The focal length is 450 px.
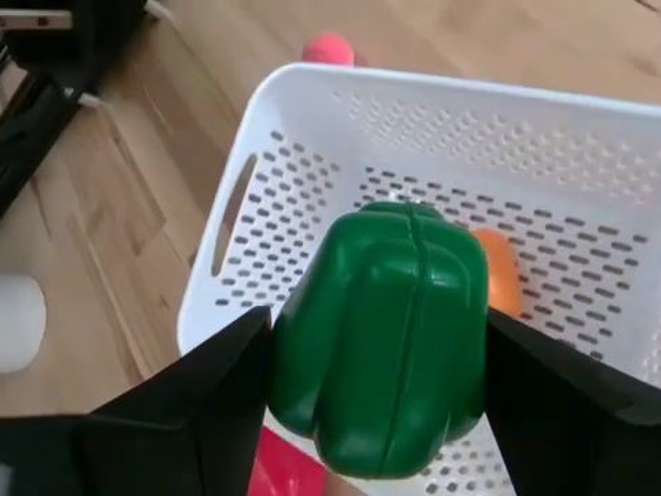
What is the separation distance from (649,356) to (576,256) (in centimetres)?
5.1

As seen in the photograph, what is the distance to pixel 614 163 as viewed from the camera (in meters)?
0.165

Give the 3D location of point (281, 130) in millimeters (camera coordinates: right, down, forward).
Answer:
(-24, -59, 224)

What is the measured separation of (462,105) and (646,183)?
7.8cm

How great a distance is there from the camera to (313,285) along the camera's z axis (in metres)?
0.087

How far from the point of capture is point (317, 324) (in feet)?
0.278

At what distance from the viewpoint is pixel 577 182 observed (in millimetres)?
197

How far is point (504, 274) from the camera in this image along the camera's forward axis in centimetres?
20.0

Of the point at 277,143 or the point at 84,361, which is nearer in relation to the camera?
the point at 277,143

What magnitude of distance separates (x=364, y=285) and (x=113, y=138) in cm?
38.7

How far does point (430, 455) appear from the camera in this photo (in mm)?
85

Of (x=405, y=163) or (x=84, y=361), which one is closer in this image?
(x=405, y=163)

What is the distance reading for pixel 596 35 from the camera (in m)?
0.217

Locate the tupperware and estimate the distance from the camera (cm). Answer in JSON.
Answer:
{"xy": [296, 150], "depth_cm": 23.6}

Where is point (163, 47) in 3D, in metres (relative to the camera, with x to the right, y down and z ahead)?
(-0.142, -0.170, 0.378)

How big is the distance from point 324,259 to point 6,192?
0.501m

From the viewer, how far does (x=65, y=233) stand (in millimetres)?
415
